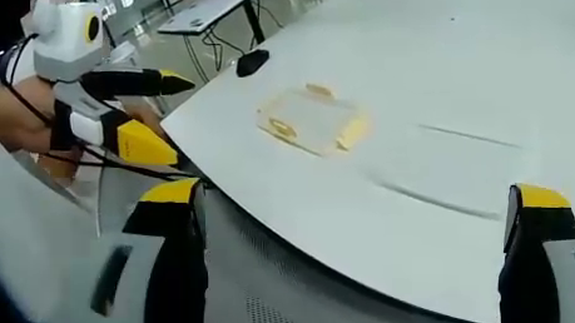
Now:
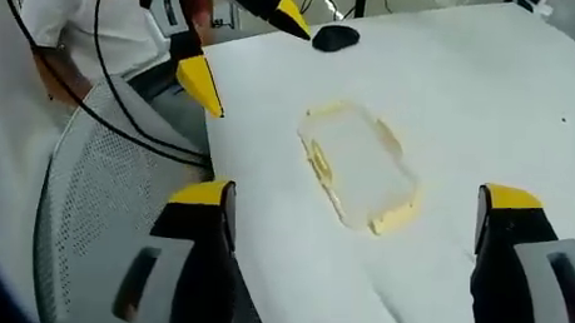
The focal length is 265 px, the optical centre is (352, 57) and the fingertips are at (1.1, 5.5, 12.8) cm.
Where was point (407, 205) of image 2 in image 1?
[357, 120]
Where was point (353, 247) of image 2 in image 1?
[335, 164]
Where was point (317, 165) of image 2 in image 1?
[281, 134]
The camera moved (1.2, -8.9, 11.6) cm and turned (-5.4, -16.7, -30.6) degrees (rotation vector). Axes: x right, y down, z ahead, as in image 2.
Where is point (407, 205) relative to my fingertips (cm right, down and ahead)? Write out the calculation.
Same point in image 1: (357, 120)
Lens distortion: too large to triangulate
Depth by eye ≈ 26.8 cm
Right of the camera ≈ 6.3 cm
Down from the camera ≈ 17.1 cm
Offset = (right, down, depth) − fingertips = (6.3, 17.1, 26.8) − (1.1, 5.5, 12.8) = (5.2, 11.6, 14.0) cm
Between the fingers? no
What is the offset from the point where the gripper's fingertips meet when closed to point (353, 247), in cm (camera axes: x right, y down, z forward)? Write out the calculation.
Same point in image 1: (335, 164)
Lens distortion: too large to triangulate
Depth by eye ≈ 22.2 cm
Right of the camera ≈ 0.1 cm
Down from the camera ≈ 19.6 cm
Offset = (right, down, depth) − fingertips = (0.1, 19.6, 22.2) − (1.1, 5.5, 12.8) = (-1.0, 14.1, 9.4) cm
Between the fingers? no
